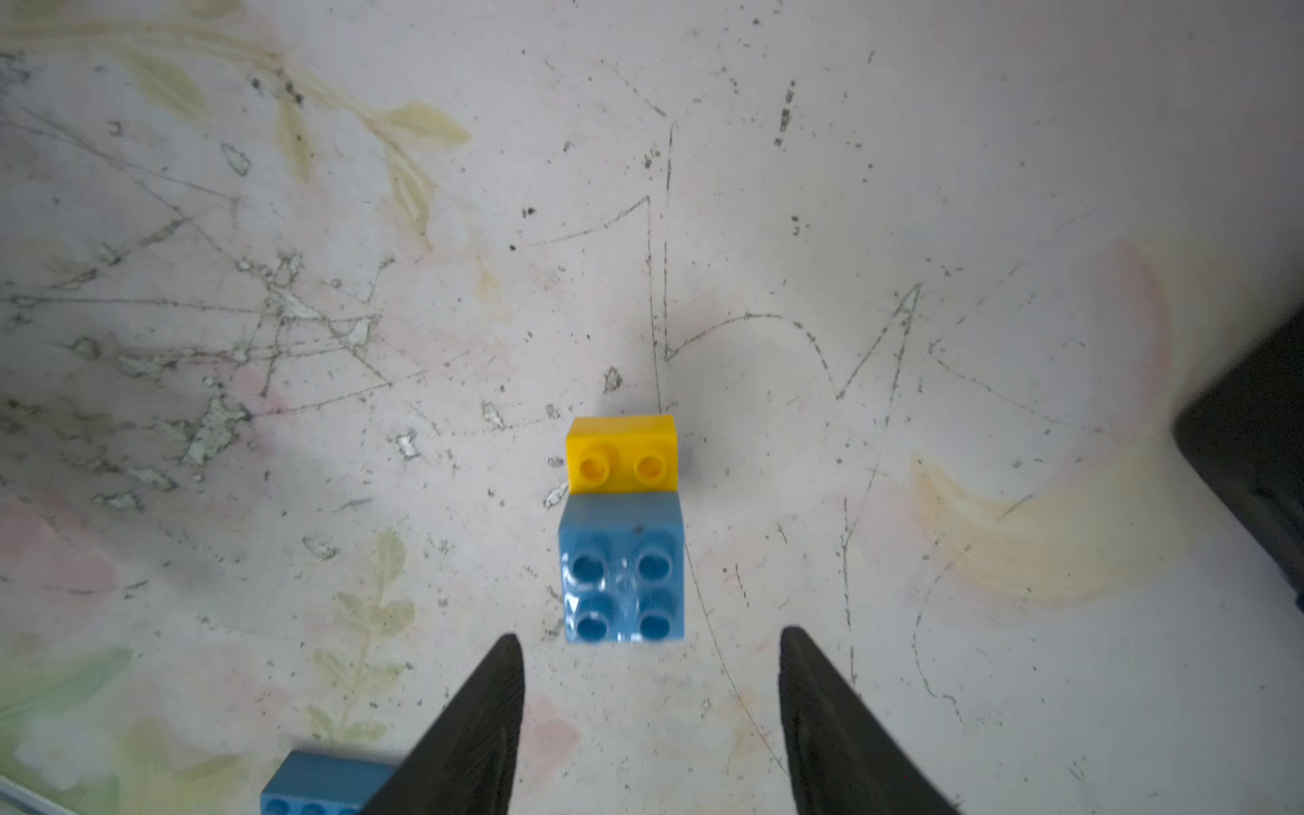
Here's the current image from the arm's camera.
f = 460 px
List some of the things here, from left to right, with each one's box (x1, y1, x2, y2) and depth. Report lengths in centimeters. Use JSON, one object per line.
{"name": "blue toy brick", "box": [558, 492, 685, 643], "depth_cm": 11.4}
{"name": "yellow toy brick", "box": [566, 415, 678, 494], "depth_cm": 12.9}

